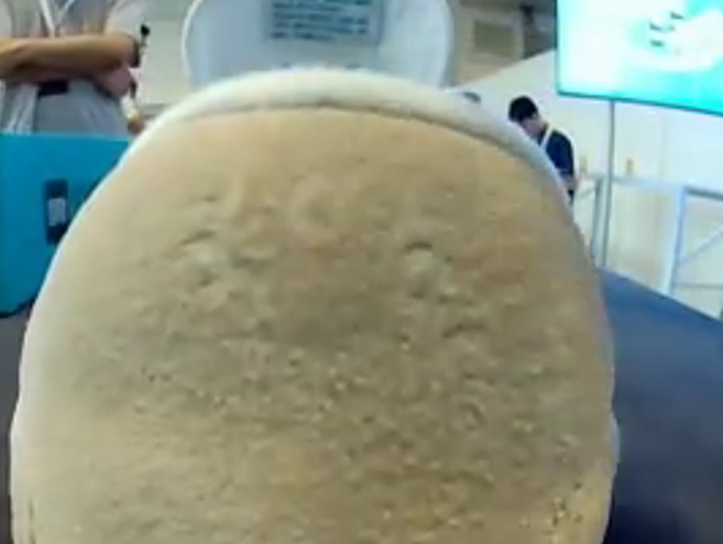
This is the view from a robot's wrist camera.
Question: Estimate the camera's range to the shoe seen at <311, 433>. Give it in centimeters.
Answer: 4.8 centimeters, roughly.

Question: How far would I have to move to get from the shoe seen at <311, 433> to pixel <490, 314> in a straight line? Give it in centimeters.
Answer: Around 2.0 centimeters, point to point.

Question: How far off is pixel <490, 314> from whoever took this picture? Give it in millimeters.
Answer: I'd say 53 millimeters.

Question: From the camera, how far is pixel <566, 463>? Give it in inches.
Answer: Roughly 2.2 inches.

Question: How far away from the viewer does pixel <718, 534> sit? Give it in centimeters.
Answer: I'd estimate 16.6 centimeters.

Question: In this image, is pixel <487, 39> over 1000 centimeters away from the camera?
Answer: nope

